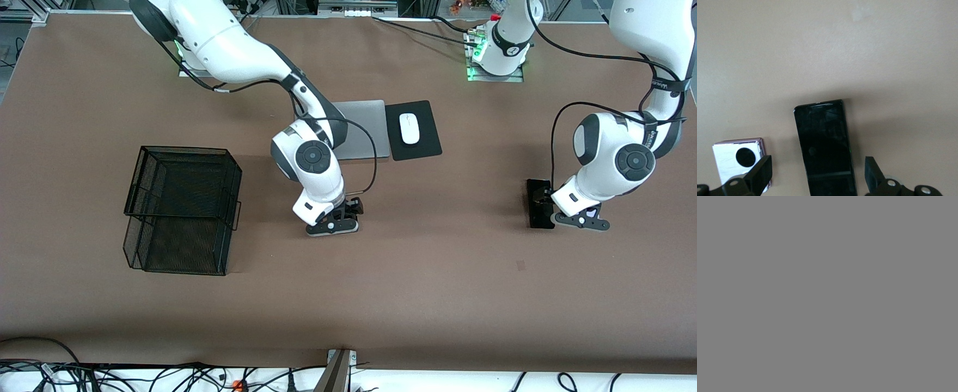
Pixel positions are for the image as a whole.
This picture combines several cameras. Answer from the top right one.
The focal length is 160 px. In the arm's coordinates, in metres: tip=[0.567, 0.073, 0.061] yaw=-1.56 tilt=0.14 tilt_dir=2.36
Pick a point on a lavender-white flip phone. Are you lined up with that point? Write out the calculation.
Lavender-white flip phone: pixel (738, 161)
Going straight down, the gripper lands at: (825, 136)
Gap right in the image ~ -0.135 m
Gap up in the image ~ -0.043 m
Image right, in the arm's axes = (cos(yaw), sin(yaw)) = (cos(-1.56), sin(-1.56)) = (0.011, -1.000)
Image up, in the arm's axes = (-sin(yaw), cos(yaw)) = (1.000, 0.011)
Move = gap right * image right + gap up * image up = -0.135 * (0.011, -1.000) + (-0.043) * (1.000, 0.011) = (-0.044, 0.135) m
Target = tip + move = (0.567, 0.073) + (-0.044, 0.135) = (0.523, 0.208) m
Distance to move = sqrt((-0.044)**2 + 0.135**2) = 0.142 m
Lined up (within 0.02 m)? 0.142 >= 0.02, so no
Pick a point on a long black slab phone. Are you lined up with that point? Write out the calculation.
Long black slab phone: pixel (825, 147)
Going straight down, the gripper lands at: (825, 136)
Gap right in the image ~ 0.000 m
Gap up in the image ~ -0.015 m
Image right, in the arm's axes = (cos(yaw), sin(yaw)) = (cos(-1.56), sin(-1.56)) = (0.011, -1.000)
Image up, in the arm's axes = (-sin(yaw), cos(yaw)) = (1.000, 0.011)
Move = gap right * image right + gap up * image up = 0.000 * (0.011, -1.000) + (-0.015) * (1.000, 0.011) = (-0.015, 0.000) m
Target = tip + move = (0.567, 0.073) + (-0.015, 0.000) = (0.552, 0.073) m
Distance to move = sqrt((-0.015)**2 + 0.000**2) = 0.015 m
Lined up (within 0.02 m)? 0.015 < 0.02, so yes
